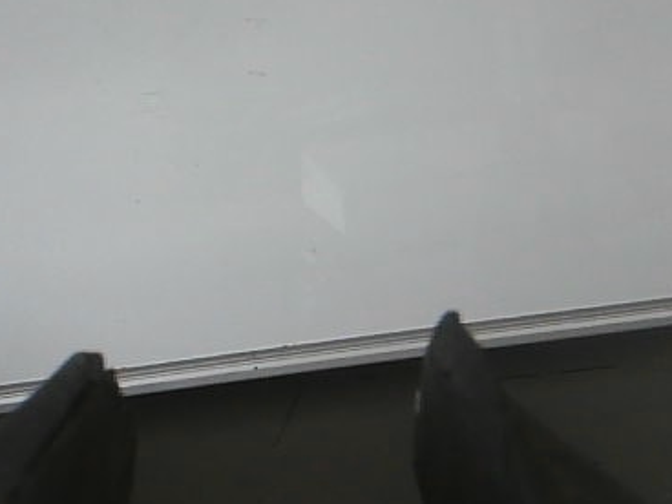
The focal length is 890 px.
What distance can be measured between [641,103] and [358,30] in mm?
138

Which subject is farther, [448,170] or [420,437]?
[448,170]

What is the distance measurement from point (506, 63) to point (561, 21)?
1.11 inches

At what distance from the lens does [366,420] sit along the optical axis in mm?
1160

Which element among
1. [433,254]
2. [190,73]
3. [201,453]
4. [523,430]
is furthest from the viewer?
[201,453]

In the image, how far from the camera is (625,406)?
1173mm

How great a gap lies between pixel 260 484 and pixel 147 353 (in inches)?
27.68

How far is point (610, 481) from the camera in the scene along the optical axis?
0.09 m

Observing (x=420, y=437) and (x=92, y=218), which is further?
(x=92, y=218)

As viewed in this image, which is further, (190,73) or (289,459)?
(289,459)

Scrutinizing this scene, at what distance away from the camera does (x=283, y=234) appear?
1.414ft

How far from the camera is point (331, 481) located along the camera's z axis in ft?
3.70

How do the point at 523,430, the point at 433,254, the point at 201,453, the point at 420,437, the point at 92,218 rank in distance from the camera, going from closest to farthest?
1. the point at 523,430
2. the point at 420,437
3. the point at 92,218
4. the point at 433,254
5. the point at 201,453

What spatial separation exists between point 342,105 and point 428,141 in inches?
1.78

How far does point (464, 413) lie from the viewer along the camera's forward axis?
105 mm

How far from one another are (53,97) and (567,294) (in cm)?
27.5

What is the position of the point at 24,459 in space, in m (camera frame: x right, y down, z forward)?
(-0.031, 0.020, 0.088)

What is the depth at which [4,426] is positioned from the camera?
0.10 meters

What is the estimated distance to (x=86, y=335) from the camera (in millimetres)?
448

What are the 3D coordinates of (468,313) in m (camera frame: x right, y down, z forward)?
(0.069, 0.032, 0.475)

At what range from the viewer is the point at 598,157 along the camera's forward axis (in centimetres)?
43.2

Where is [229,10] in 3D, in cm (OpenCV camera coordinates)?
(-4.4, -10.0, 36.5)

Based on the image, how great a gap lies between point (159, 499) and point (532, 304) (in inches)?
29.95
